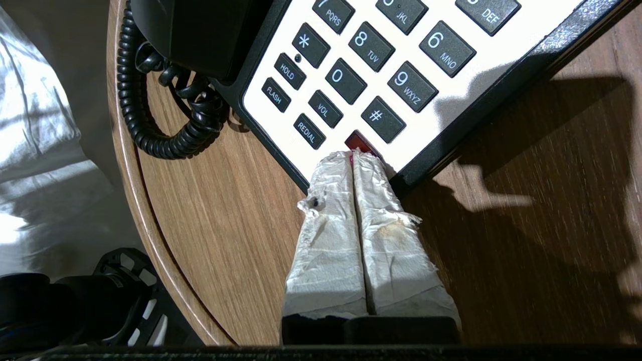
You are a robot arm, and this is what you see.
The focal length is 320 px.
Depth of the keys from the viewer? 4 in.
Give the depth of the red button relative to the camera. 5 in.
